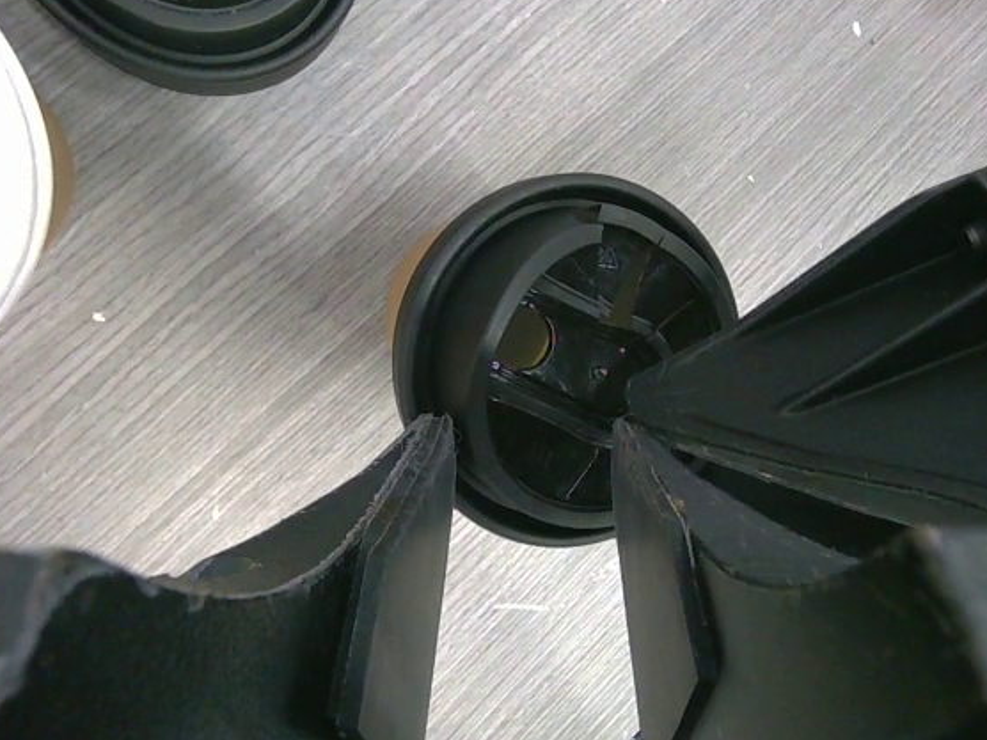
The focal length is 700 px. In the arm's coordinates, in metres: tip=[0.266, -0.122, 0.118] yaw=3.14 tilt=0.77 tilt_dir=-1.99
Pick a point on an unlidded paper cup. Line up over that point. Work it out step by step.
Unlidded paper cup: pixel (25, 174)
Going straight down, the gripper lands at: (528, 431)
Offset right in the picture ~ -0.085 m
Offset up in the picture ~ 0.052 m
Picture right, in the arm's axes = (cos(yaw), sin(yaw)) = (cos(3.14), sin(3.14)) = (-1.000, 0.002)
Picture up, in the arm's axes = (-sin(yaw), cos(yaw)) = (-0.002, -1.000)
Move = offset right * picture right + offset up * picture up = -0.085 * (-1.000, 0.002) + 0.052 * (-0.002, -1.000) = (0.085, -0.052) m
Goal = tip + move = (0.266, -0.122) + (0.085, -0.052) = (0.351, -0.174) m
Length of the move = sqrt(0.085**2 + (-0.052)**2) = 0.100 m
Lined up before the move (within 0.02 m)? 0.100 >= 0.02, so no
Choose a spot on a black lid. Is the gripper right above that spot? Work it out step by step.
Black lid: pixel (570, 281)
Going straight down, the gripper lands at: (528, 431)
Offset right in the picture ~ 0.008 m
Offset up in the picture ~ 0.032 m
Picture right, in the arm's axes = (cos(yaw), sin(yaw)) = (cos(3.14), sin(3.14)) = (-1.000, 0.002)
Picture up, in the arm's axes = (-sin(yaw), cos(yaw)) = (-0.002, -1.000)
Move = offset right * picture right + offset up * picture up = 0.008 * (-1.000, 0.002) + 0.032 * (-0.002, -1.000) = (-0.008, -0.032) m
Goal = tip + move = (0.266, -0.122) + (-0.008, -0.032) = (0.258, -0.154) m
Length of the move = sqrt((-0.008)**2 + (-0.032)**2) = 0.033 m
Lined up (within 0.02 m)? 0.033 >= 0.02, so no
